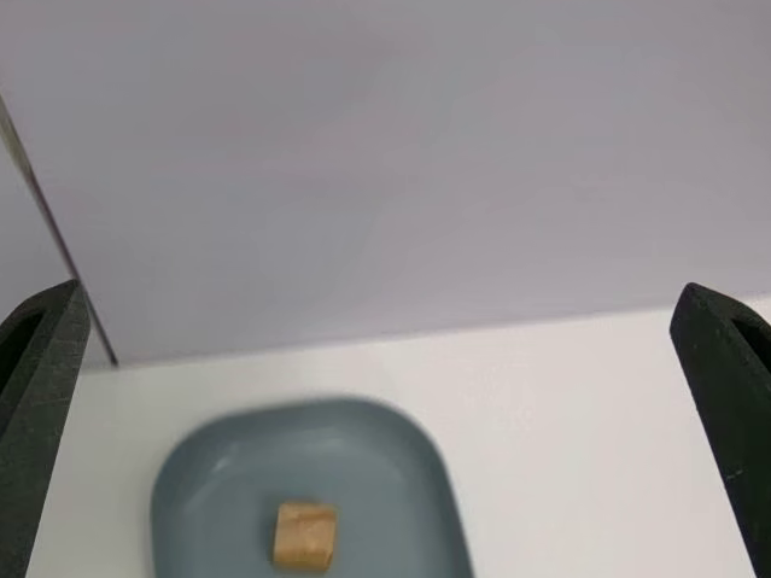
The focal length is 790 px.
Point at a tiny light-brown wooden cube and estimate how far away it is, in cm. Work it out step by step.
Location: (307, 518)
Edges: (301, 570), (308, 502)
Size in pixels = √((308 - 301)² + (570 - 502)²) = 68 px
Actual size ≈ 2.9 cm
Distance = focal length · actual size / size in pixels = 790 · 2.9 / 68 = 33.7 cm
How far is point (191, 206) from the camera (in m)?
0.283
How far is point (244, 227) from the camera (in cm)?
30.0
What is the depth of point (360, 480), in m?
0.379
